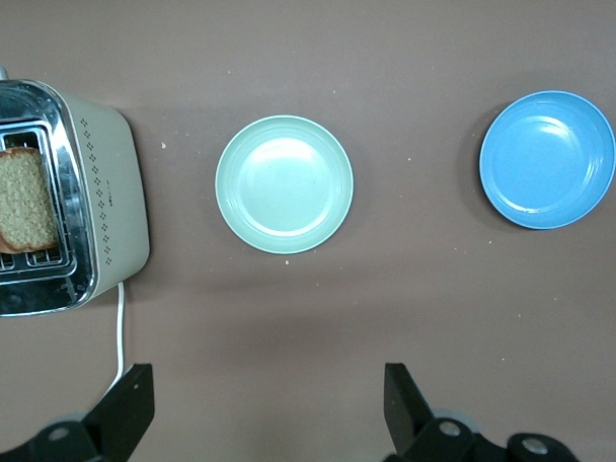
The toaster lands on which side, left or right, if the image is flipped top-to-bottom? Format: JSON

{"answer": "left"}

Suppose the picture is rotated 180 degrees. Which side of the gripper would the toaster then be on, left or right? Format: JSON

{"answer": "right"}

